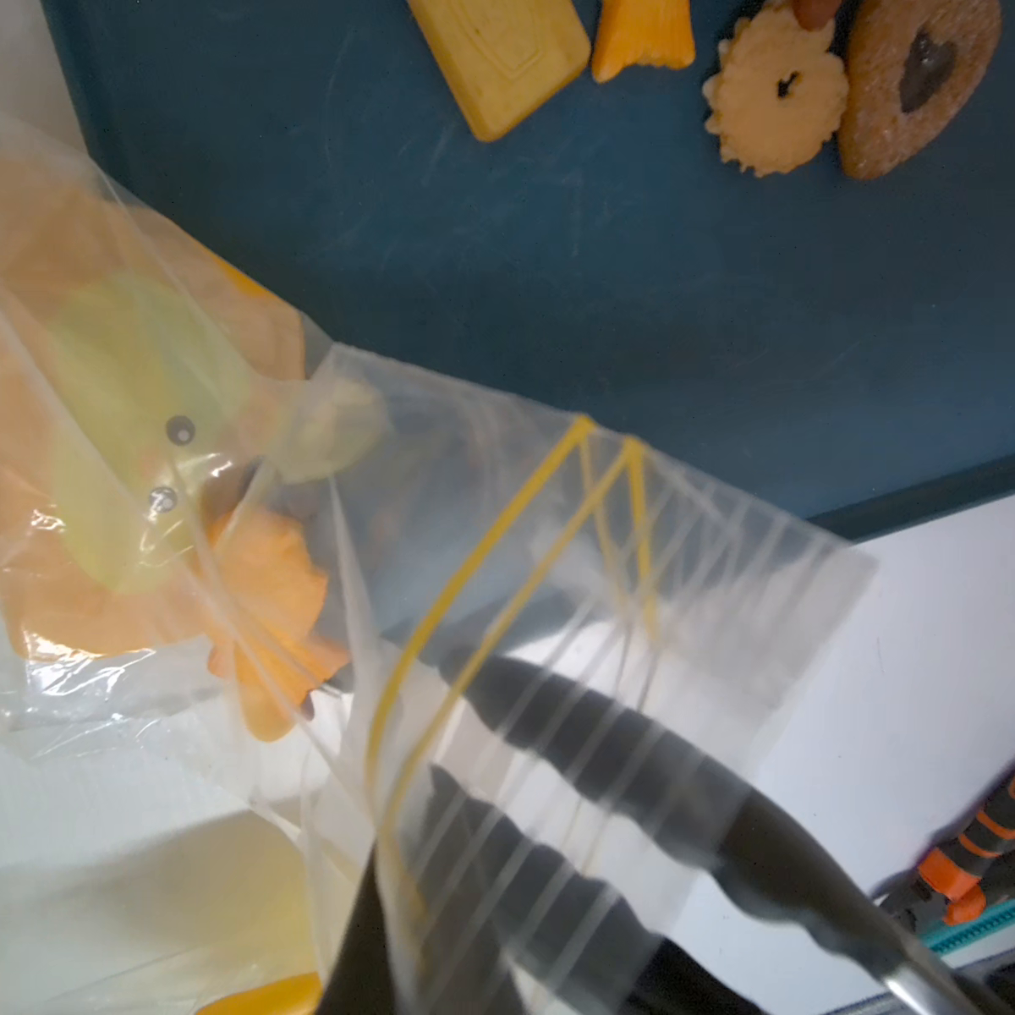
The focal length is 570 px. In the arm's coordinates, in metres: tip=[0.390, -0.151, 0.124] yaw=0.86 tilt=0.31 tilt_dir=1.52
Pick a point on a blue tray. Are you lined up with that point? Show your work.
Blue tray: pixel (670, 263)
Going straight down, the gripper lands at: (350, 576)
Error right in the picture ≈ 0.103 m
Error up in the picture ≈ 0.093 m
Picture right, in the arm's axes = (cos(yaw), sin(yaw)) = (cos(0.86), sin(0.86)) = (0.652, 0.758)
Picture up, in the arm's axes = (-sin(yaw), cos(yaw)) = (-0.758, 0.652)
Move = error right × picture right + error up × picture up = 0.103 × (0.652, 0.758) + 0.093 × (-0.758, 0.652) = (-0.003, 0.139) m
New position = tip + move = (0.390, -0.151) + (-0.003, 0.139) = (0.387, -0.012) m
Distance to move = √((-0.003)² + 0.139²) = 0.139 m
Lined up (within 0.02 m)? 0.139 ≥ 0.02, so no
